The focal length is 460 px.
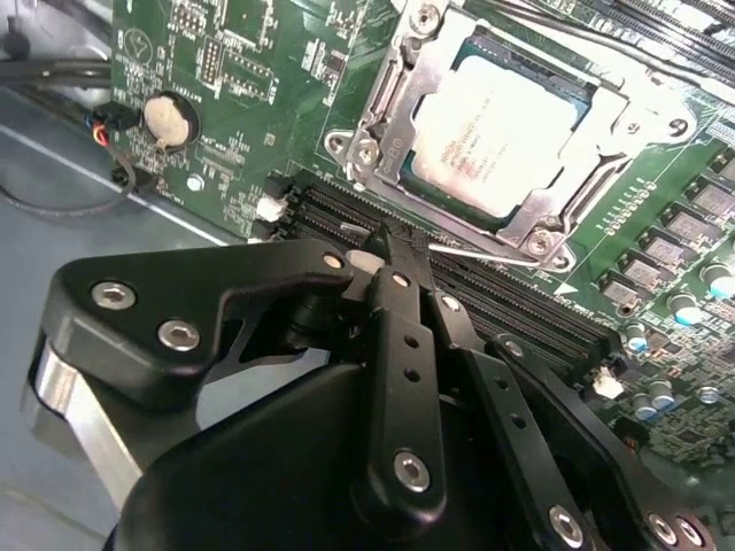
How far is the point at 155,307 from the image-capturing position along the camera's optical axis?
0.072m

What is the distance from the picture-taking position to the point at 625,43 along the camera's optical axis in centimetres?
12.6

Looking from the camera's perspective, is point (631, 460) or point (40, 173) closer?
point (631, 460)

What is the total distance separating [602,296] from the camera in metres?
0.172

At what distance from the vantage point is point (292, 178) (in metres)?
0.171

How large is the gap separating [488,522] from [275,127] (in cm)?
15.0

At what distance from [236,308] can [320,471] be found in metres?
0.036

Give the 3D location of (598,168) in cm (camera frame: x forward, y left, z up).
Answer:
(14.1, -7.3, 3.3)

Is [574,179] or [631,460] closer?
[631,460]

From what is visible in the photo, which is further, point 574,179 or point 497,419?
point 574,179

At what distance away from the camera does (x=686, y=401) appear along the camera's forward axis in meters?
0.186

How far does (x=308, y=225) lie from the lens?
0.187 metres

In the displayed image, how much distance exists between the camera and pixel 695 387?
181mm

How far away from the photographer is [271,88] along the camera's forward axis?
0.165 meters

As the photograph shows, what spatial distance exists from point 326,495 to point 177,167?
0.566 ft

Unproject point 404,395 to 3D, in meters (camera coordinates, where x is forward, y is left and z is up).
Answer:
(0.076, -0.007, -0.020)

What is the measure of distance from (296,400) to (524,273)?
127 millimetres

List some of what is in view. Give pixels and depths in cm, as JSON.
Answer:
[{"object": "cpu cover", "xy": [404, 91], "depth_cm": 14.6}, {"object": "coin battery", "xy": [168, 118], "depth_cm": 17.7}, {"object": "thin silver locking lever", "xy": [469, 253], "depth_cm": 17.5}]
